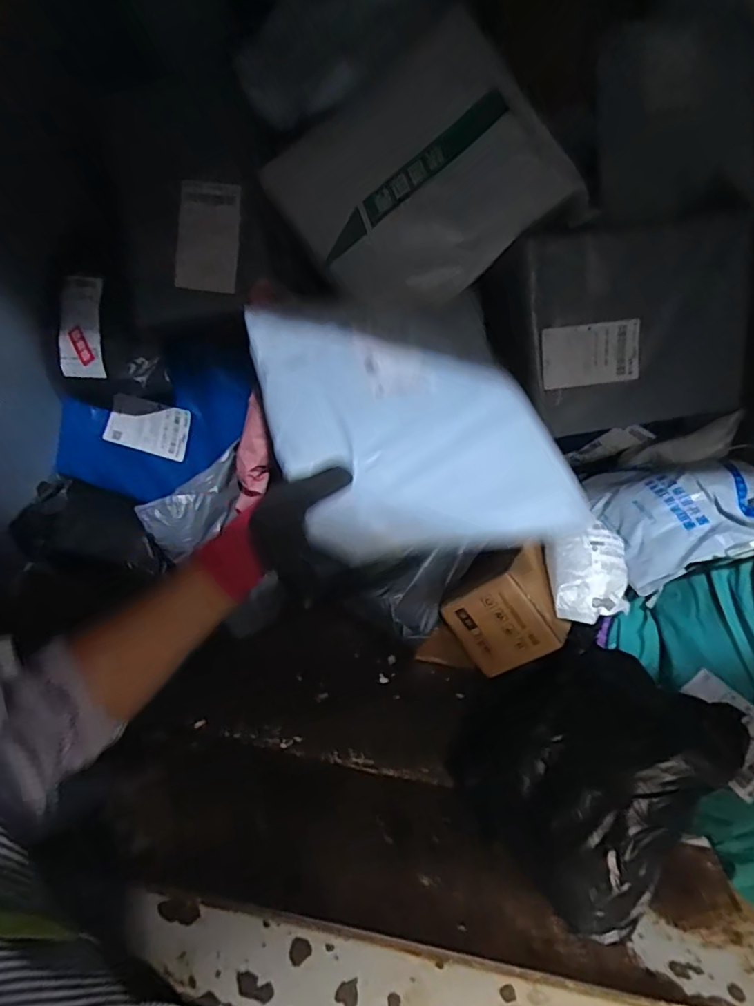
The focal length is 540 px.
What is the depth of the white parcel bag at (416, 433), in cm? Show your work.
Endpoints: (247, 311), (588, 524)
Physical size ≈ 40.2 cm
Apparent size = √((588 - 247)² + (524 - 311)²) = 402 px
Distance = focal length · physical size / apparent size = 540 · 40.2 / 402 = 54.0 cm
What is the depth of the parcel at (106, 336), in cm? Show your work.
Endpoints: (100, 278), (101, 407)
Physical size ≈ 17.6 cm
Apparent size = √((101 - 100)² + (407 - 278)²) = 129 px
Distance = focal length · physical size / apparent size = 540 · 17.6 / 129 = 73.7 cm
